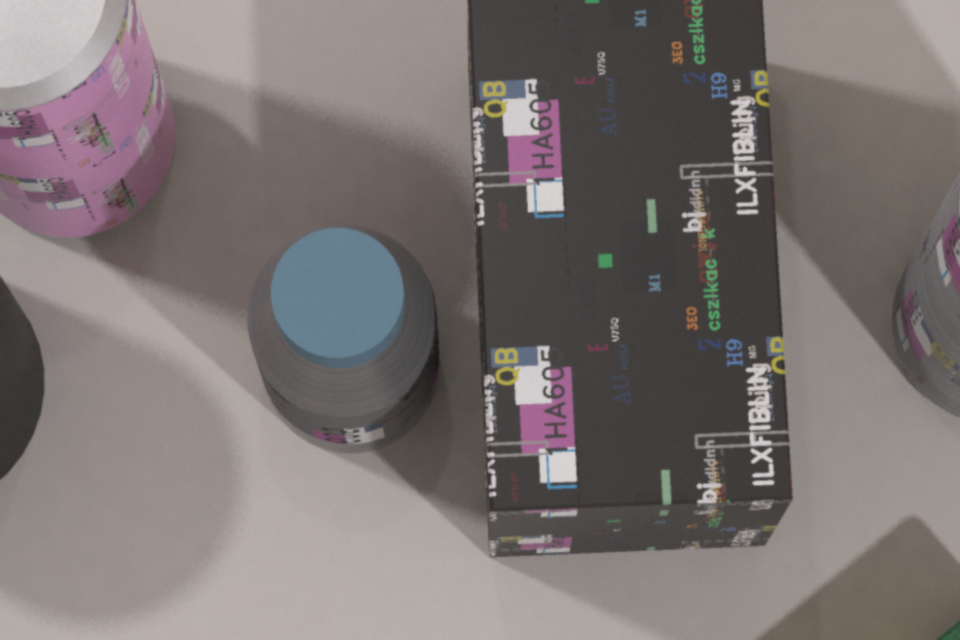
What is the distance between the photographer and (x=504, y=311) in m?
0.81

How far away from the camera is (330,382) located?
2.662ft

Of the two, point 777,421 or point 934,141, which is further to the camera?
point 934,141

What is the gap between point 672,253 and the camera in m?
0.81

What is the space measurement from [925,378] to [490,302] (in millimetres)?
124

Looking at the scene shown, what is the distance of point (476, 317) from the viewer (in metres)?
0.89

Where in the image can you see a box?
(627, 276)

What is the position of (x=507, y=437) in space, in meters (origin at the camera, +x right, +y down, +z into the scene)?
(0.006, 0.027, 0.800)

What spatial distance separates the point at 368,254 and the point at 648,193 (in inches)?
2.63

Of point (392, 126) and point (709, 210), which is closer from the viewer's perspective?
point (709, 210)

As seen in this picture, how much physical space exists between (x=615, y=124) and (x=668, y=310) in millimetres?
45

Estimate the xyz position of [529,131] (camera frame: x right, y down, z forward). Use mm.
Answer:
(11, -44, 814)

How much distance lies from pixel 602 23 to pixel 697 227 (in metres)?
0.05

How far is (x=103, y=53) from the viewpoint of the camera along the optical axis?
766 mm

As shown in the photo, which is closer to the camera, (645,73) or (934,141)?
(645,73)

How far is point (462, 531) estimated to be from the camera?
0.88 metres

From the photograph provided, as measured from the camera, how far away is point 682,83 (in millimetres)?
817

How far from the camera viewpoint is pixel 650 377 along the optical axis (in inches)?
31.61
